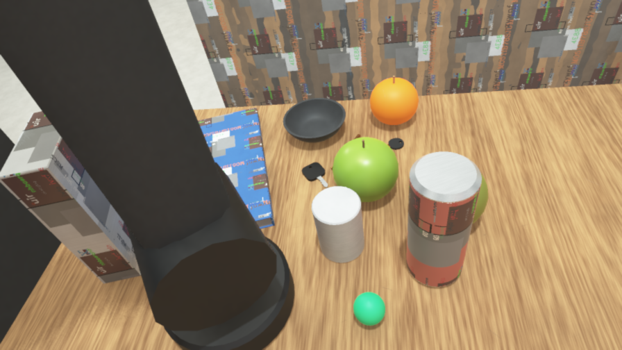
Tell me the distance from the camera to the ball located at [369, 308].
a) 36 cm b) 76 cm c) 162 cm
a
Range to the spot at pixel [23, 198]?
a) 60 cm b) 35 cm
b
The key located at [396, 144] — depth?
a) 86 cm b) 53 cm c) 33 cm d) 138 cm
b
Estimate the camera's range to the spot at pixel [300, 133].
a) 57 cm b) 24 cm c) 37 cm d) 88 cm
a
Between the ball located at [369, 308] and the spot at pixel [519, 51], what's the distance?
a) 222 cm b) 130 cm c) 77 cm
c
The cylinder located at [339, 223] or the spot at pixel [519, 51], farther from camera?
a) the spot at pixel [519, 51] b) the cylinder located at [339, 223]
a
